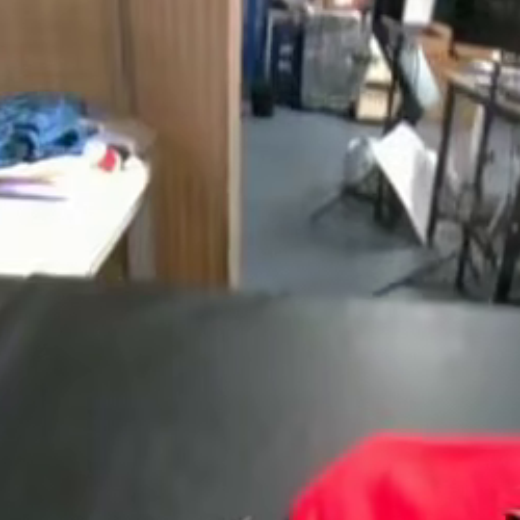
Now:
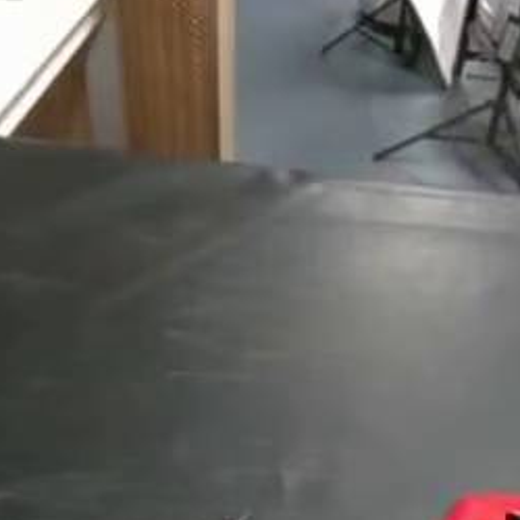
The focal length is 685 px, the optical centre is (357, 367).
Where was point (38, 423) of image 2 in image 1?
[144, 414]
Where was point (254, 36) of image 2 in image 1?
[252, 208]
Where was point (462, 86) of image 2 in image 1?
[435, 241]
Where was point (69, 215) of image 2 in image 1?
[147, 320]
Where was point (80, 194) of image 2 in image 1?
[151, 309]
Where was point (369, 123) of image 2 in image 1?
[355, 275]
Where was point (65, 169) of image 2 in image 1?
[141, 296]
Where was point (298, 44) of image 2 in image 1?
[290, 213]
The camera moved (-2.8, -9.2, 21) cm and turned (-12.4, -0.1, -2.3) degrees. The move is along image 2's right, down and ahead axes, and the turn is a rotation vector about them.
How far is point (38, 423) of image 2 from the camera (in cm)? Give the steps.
Match in image 1: (144, 414)
Lens distortion: small
With the camera's turn undone = (144, 414) rotated by (12.4, 0.1, 2.3) degrees = (144, 256)
Disparity in y = 256 - 423 = -167 px
Pixels from centre = 256 - 367 = -111 px
Depth = (focal length × move down - pixels from centre × move ahead) / disparity = (685 × (-9.2) - (-111) × 21) / (-167) = (-6302 - (-2331)) / (-167) = -3971 / (-167) = 23.8 cm
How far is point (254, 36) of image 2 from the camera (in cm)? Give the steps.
Match in image 1: (252, 208)
Lens distortion: small
With the camera's turn undone = (252, 208) rotated by (12.4, 0.1, 2.3) degrees = (255, 36)
Disparity in x = 255 - 254 = 1 px, too small to triangulate
Estimated depth ≈ 308.3 cm
